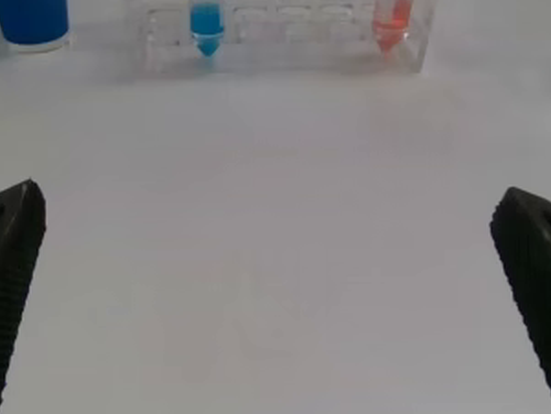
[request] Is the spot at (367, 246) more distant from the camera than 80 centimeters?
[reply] No.
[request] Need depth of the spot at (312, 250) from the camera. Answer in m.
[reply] 0.329 meters.
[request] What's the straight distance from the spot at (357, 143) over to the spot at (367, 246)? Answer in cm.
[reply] 10.2 centimeters.
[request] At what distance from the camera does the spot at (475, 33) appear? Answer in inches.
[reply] 22.1 inches.
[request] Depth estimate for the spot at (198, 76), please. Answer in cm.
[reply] 48.1 centimeters.
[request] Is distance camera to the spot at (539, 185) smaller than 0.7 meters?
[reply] Yes.
